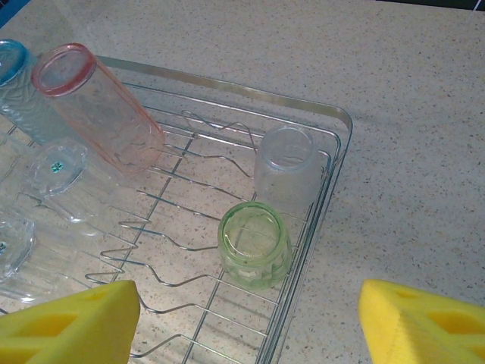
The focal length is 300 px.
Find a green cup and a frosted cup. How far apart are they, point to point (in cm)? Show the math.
Green cup: at (256, 242), depth ≈ 23.6 cm
Frosted cup: at (284, 166), depth ≈ 25.8 cm
Gap across the image ≈ 6.6 cm
Depth gap = 25.8 - 23.6 = 2.2 cm
Distance = √(gap across the image² + depth gap²) = √(6.6² + 2.2²) = 7.0 cm
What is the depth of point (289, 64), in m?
0.461
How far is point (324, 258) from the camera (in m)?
0.322
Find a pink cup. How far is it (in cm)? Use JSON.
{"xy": [98, 105], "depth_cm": 29.1}
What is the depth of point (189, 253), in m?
0.346
